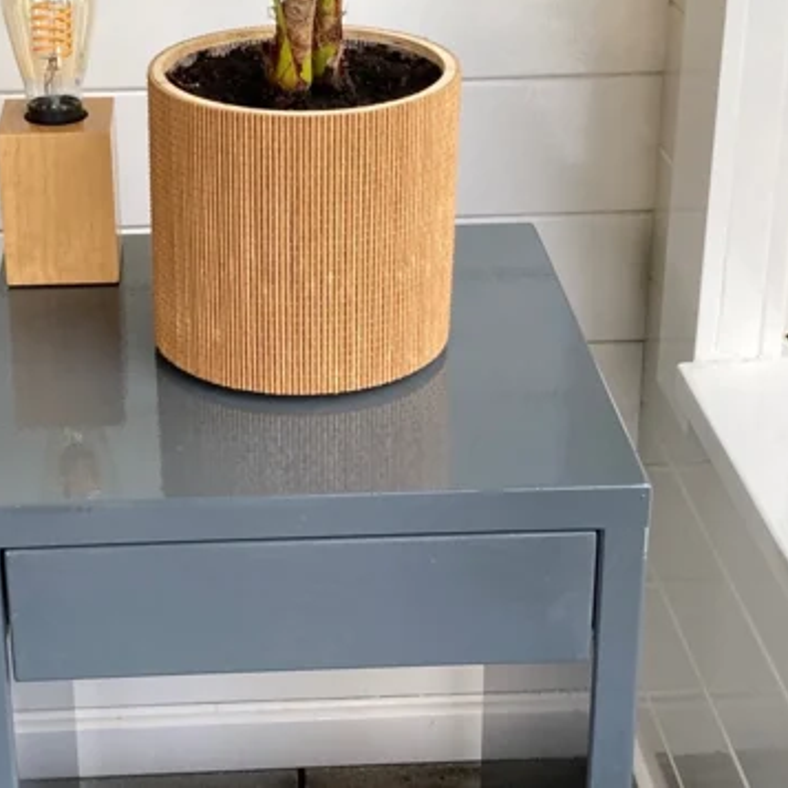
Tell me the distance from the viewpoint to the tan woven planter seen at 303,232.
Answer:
Roughly 164 cm from the viewpoint.
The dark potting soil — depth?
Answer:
Roughly 170 cm from the viewpoint.
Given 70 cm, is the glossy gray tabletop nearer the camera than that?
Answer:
no
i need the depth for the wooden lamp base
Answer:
181 cm, roughly.
